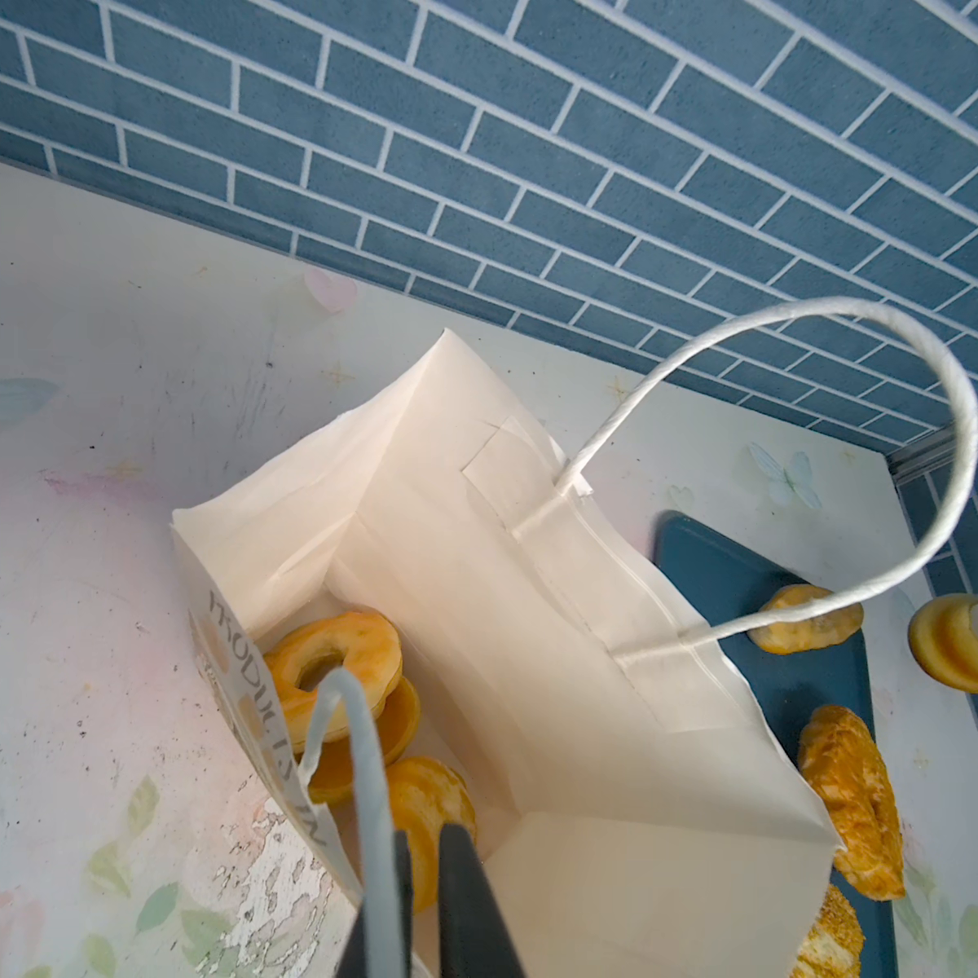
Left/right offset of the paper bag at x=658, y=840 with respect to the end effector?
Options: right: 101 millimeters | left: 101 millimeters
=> right: 101 millimeters
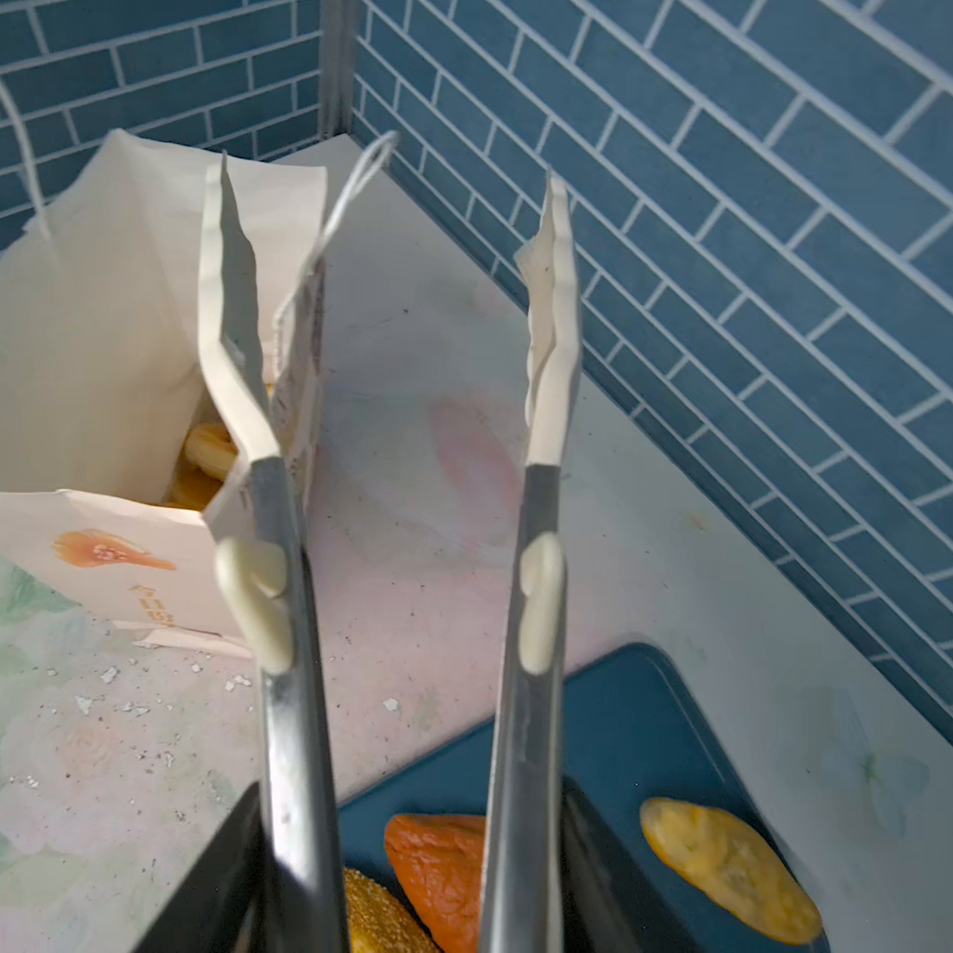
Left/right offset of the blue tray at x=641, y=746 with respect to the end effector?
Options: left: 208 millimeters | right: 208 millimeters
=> right: 208 millimeters
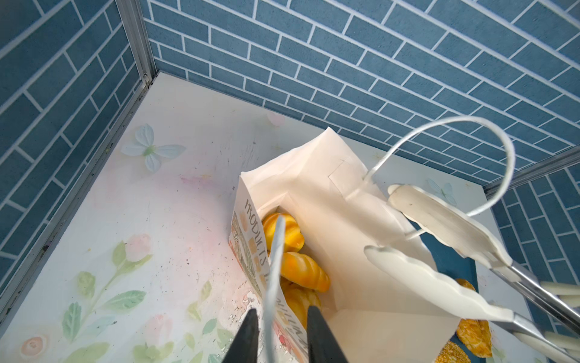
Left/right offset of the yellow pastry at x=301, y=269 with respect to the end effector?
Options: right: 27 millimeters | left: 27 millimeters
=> right: 27 millimeters
